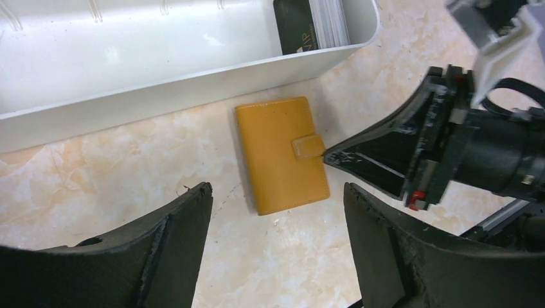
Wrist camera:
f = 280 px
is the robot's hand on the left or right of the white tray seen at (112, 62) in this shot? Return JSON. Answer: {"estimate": "right"}
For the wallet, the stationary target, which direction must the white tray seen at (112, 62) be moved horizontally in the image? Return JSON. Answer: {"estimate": "right"}
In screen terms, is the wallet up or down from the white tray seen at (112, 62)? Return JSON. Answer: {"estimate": "down"}
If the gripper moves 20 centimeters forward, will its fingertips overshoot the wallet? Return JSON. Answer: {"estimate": true}
